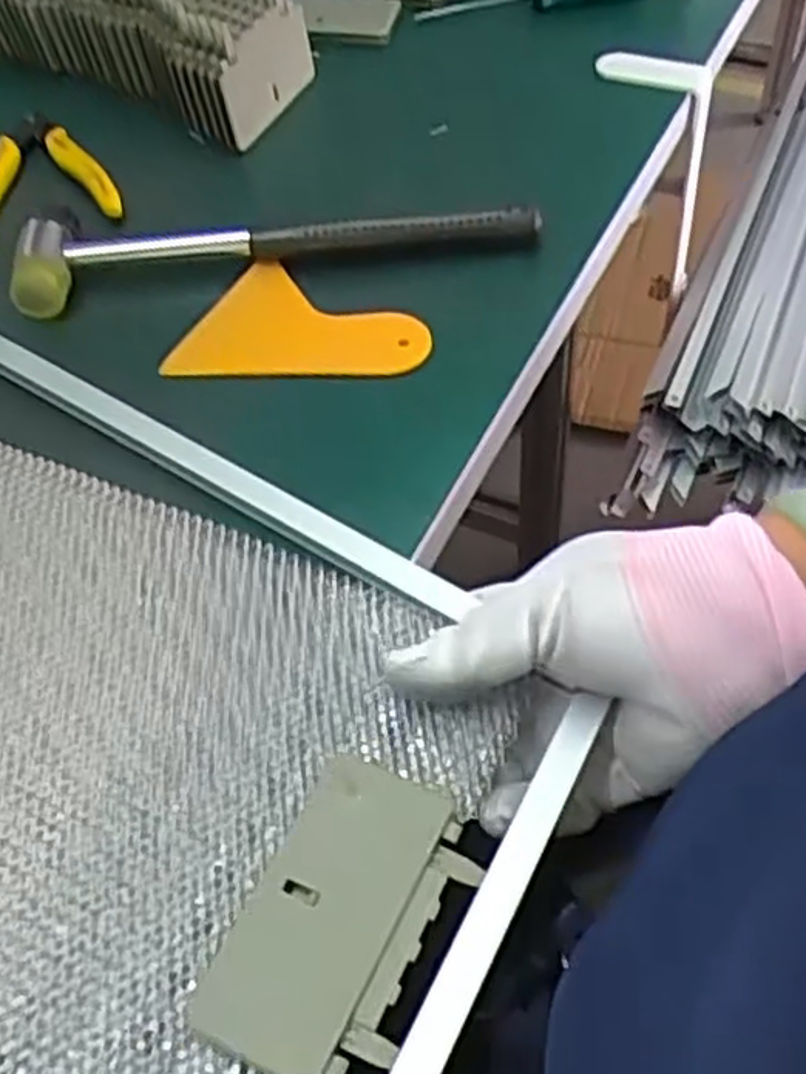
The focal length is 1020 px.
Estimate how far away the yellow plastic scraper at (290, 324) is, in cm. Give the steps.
Edges: (170, 351), (432, 351)
Physical size ≈ 11.3 cm
Size in pixels = 432 − 170 = 262 px
Distance = focal length × physical size / size in pixels = 1020 × 11.3 / 262 = 44.0 cm
